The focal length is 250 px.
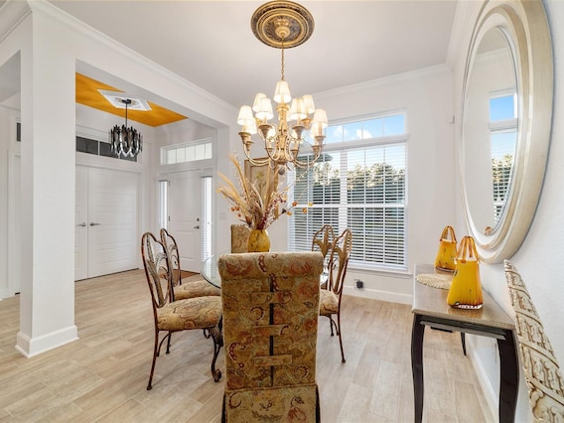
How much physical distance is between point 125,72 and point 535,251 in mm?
3625

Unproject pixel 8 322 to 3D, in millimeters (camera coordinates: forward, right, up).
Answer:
(2794, -2889, -1172)

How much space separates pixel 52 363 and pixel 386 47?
4.10 metres

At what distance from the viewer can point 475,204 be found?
1.57m

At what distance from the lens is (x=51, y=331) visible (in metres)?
2.23

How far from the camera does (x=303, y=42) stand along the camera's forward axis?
2291mm

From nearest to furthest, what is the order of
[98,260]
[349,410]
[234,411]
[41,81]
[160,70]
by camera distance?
[234,411]
[349,410]
[41,81]
[160,70]
[98,260]

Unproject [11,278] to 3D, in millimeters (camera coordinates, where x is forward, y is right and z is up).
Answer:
(3548, -3631, -901)

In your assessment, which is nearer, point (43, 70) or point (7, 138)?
point (43, 70)

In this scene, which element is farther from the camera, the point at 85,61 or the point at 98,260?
the point at 98,260

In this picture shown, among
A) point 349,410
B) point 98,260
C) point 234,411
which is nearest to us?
point 234,411

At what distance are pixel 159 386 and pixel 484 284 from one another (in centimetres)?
224

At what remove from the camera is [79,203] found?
175 inches

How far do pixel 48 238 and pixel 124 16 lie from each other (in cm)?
205

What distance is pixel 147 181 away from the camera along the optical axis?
5.45 metres

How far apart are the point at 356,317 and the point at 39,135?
3401 millimetres

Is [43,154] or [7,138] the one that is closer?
[43,154]

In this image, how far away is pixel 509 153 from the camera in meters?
1.01

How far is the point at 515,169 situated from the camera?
3.04 ft

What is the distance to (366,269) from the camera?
3.33 m

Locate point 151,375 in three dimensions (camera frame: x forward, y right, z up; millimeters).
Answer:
(1689, -853, -1080)

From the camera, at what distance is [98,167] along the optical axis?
468 cm

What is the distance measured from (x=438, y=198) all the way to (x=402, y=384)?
6.89ft
